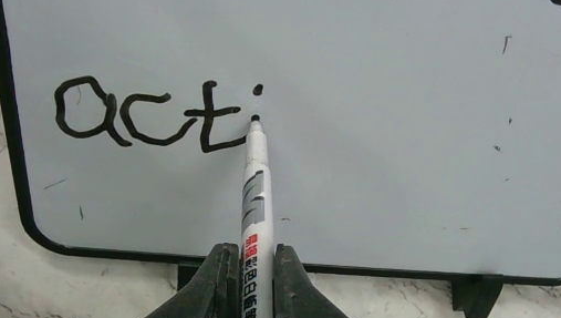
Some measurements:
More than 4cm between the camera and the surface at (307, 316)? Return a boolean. True
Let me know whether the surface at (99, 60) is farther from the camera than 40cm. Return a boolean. False
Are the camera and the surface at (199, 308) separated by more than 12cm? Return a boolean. False
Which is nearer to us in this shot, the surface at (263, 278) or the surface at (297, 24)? surface at (263, 278)
